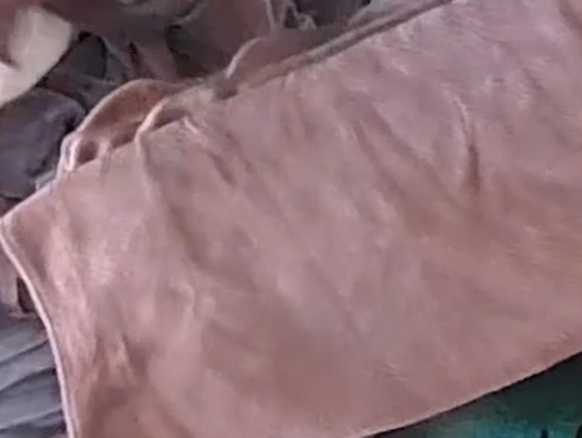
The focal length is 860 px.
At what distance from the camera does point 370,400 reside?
14.90 inches

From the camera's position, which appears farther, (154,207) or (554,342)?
(154,207)

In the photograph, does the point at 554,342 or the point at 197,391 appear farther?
the point at 197,391

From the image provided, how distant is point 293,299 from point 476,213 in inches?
3.59

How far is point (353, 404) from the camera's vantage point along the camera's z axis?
0.380 metres

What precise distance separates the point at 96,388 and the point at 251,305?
8.0cm

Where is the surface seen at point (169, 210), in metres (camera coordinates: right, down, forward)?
(-0.055, -0.004, 0.408)

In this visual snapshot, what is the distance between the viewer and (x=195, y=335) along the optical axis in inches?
15.95

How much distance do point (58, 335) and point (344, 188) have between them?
152 mm

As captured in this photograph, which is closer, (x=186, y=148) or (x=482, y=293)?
(x=482, y=293)

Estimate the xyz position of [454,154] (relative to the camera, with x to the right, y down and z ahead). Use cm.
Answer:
(7.3, -2.9, 37.8)

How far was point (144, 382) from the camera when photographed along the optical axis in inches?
16.05

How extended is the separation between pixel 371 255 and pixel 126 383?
12.8 centimetres

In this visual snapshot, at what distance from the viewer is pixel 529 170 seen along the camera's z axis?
0.369m

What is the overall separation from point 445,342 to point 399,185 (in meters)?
0.072

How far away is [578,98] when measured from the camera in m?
0.360

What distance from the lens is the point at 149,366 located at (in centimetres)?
41.0

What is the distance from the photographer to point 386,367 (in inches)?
14.91

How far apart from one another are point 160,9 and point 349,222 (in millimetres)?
349

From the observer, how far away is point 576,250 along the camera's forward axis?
14.22 inches

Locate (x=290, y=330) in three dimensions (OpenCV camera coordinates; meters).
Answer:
(0.001, 0.050, 0.391)
